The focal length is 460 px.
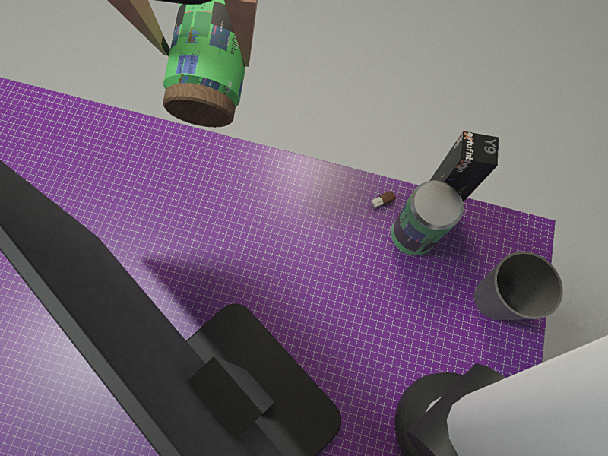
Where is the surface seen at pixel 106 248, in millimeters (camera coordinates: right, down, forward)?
(-237, 25, 548)

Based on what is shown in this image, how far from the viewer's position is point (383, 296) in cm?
64.4

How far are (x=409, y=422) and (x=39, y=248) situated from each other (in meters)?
0.466

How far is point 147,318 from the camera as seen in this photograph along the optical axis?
40.6 cm

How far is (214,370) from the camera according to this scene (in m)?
0.338

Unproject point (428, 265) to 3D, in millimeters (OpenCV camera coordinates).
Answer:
(180, 54, 661)

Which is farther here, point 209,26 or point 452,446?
point 452,446

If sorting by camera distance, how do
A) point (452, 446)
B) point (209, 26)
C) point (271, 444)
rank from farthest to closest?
point (271, 444) > point (452, 446) > point (209, 26)

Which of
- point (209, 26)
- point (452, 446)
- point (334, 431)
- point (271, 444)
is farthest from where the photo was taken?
point (334, 431)

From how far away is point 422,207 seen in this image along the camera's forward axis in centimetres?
55.8

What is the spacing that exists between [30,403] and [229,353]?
0.260 metres

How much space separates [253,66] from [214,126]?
5.010 feet

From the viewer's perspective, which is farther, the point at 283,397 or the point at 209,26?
the point at 283,397

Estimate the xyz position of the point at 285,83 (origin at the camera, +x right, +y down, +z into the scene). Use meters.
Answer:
(-0.075, -0.580, 1.832)

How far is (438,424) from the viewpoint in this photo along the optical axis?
468mm

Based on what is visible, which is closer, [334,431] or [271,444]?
[271,444]

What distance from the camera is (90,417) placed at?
1.907ft

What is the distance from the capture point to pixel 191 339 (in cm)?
60.7

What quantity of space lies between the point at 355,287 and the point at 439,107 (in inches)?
54.31

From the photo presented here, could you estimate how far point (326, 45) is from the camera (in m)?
1.900

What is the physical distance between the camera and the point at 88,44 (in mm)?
1865

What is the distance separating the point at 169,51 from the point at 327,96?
4.813 ft

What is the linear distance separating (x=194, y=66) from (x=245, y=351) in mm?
372
